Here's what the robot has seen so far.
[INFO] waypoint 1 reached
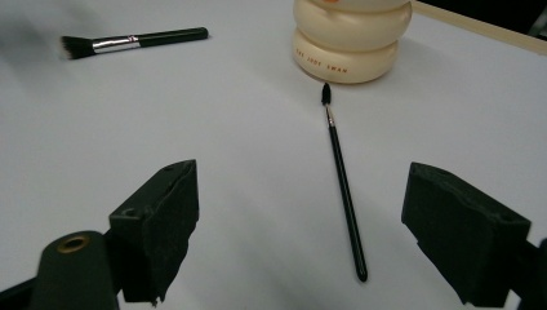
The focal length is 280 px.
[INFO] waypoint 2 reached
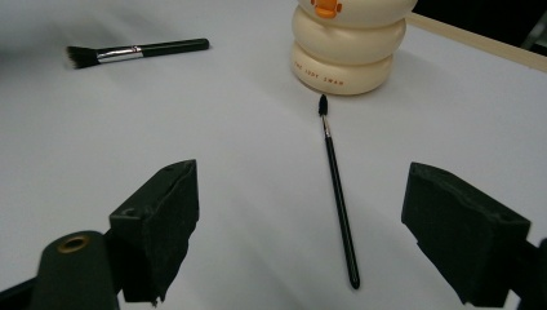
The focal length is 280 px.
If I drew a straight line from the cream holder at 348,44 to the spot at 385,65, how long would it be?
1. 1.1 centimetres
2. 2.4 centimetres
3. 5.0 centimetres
3
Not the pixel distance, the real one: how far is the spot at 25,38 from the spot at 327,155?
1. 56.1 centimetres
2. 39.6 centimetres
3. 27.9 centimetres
2
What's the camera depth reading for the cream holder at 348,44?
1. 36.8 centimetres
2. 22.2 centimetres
2
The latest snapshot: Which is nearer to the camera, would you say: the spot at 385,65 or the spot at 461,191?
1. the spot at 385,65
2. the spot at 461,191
2
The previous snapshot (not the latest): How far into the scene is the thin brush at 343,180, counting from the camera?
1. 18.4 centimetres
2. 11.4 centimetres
1
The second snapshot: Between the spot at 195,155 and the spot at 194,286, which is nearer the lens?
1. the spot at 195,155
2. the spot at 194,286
2
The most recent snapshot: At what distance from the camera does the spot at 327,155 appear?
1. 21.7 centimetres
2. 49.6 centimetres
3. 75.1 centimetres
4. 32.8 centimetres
1
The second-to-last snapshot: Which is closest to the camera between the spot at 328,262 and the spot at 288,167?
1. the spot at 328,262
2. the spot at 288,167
1
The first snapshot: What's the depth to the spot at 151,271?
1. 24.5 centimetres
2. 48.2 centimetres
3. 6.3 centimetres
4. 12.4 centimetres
3
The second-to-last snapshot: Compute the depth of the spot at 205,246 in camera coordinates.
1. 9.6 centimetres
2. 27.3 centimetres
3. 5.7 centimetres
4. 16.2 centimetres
4
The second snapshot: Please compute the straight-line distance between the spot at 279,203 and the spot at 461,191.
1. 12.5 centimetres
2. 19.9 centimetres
1
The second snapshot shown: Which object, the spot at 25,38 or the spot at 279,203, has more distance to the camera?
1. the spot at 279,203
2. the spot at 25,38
2
